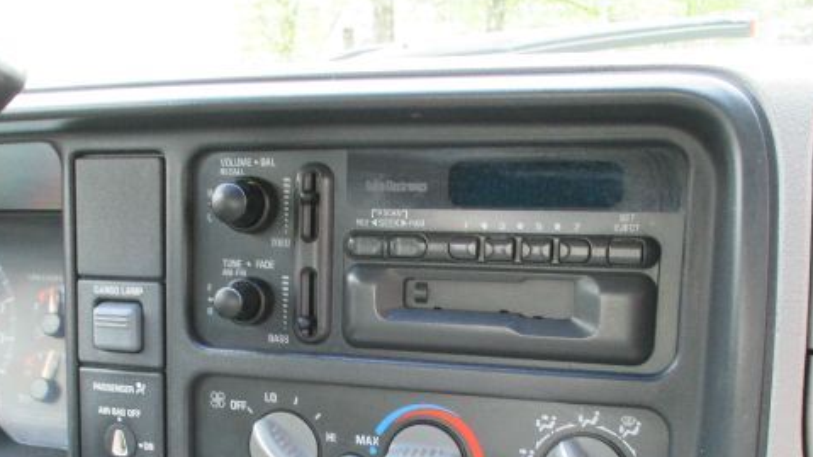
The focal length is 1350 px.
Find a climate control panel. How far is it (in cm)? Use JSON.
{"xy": [438, 456], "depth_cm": 65.3}
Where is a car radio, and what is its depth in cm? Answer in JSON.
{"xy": [443, 252], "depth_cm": 63.5}
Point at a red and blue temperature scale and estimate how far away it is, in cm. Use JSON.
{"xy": [433, 415], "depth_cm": 65.8}
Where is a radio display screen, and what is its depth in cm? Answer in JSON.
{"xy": [516, 179], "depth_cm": 62.7}
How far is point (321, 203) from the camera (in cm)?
66.0
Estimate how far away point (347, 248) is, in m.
0.66
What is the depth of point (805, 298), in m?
0.58
